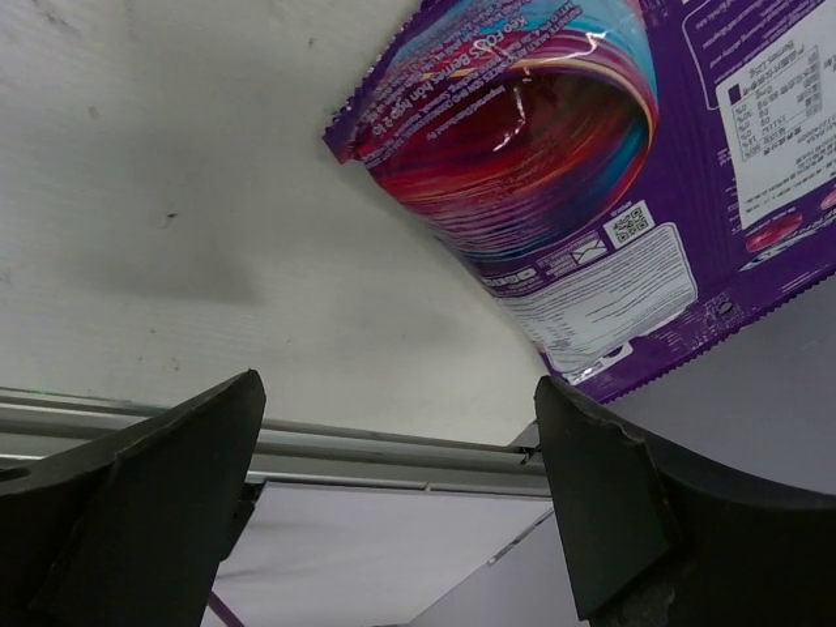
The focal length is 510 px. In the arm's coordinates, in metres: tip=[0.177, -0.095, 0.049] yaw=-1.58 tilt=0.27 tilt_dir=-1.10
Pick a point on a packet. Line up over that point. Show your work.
Packet: pixel (622, 160)
Where the gripper would land: (372, 288)
Offset right in the image ≈ 0.056 m
Offset up in the image ≈ 0.060 m
Image right, in the arm's axes = (cos(yaw), sin(yaw)) = (cos(-1.58), sin(-1.58)) = (-0.009, -1.000)
Image up, in the arm's axes = (-sin(yaw), cos(yaw)) = (1.000, -0.009)
Move = offset right × image right + offset up × image up = 0.056 × (-0.009, -1.000) + 0.060 × (1.000, -0.009) = (0.059, -0.057) m
Goal = tip + move = (0.177, -0.095) + (0.059, -0.057) = (0.236, -0.152) m
Distance to move = √(0.059² + (-0.057)²) = 0.082 m
Lined up before the move (within 0.02 m)? 0.082 ≥ 0.02, so no
